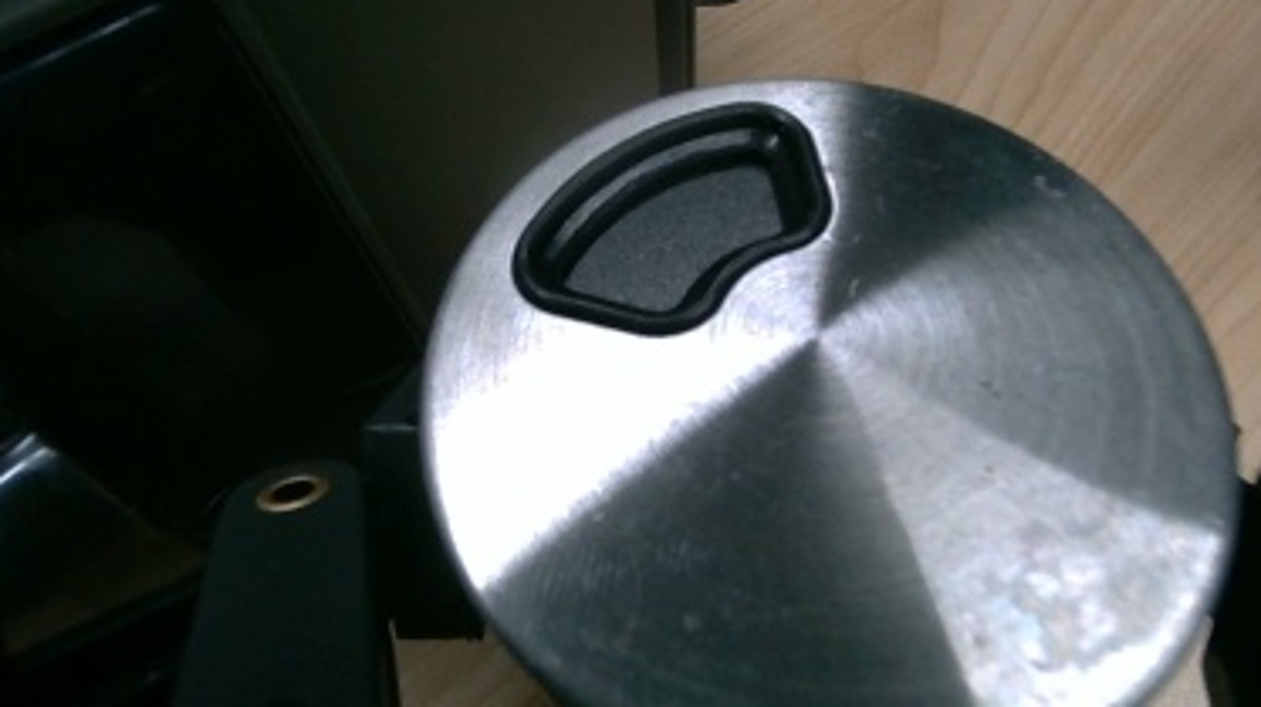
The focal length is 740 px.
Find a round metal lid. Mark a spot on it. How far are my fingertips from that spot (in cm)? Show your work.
Where the fingertips would meet: pixel (748, 350), depth ≈ 11.4 cm
Round metal lid: pixel (833, 404), depth ≈ 7.0 cm
Forward = object depth − fingertip depth = 7.0 − 11.4 = -4.4 cm
Right of the fingertips ≈ 0.4 cm
Down from the fingertips ≈ 0.2 cm
Straight-line distance = √(forward² + right² + down²) = √((-4.4)² + 0.4² + 0.2²) = 4.4 cm
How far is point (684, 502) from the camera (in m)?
0.066
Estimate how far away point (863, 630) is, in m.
0.060
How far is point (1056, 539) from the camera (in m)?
0.063
